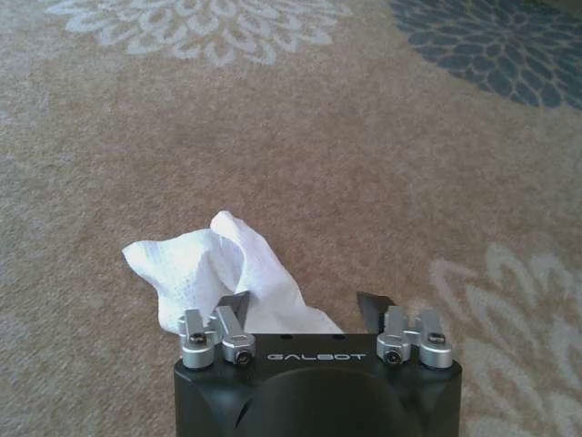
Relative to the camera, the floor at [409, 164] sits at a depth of 0.362 m.
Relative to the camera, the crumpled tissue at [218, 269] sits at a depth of 0.251 m.
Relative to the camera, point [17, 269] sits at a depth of 0.253 m.
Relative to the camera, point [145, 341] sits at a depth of 0.234 m.
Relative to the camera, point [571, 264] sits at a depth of 0.311 m.
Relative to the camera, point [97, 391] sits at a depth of 0.215 m.
